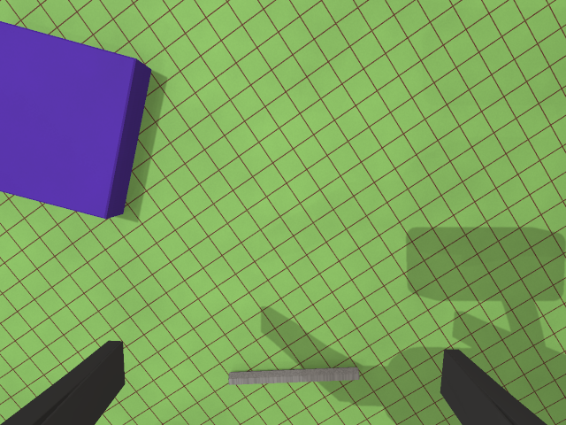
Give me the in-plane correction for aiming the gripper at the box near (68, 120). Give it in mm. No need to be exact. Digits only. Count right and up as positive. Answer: [-113, 91]
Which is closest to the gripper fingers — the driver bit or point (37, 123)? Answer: driver bit
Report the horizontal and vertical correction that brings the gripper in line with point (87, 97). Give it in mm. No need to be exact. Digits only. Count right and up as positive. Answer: [-102, 103]
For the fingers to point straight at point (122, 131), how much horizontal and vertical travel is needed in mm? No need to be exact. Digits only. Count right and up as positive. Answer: [-85, 86]
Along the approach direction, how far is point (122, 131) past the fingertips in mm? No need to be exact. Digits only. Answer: 72
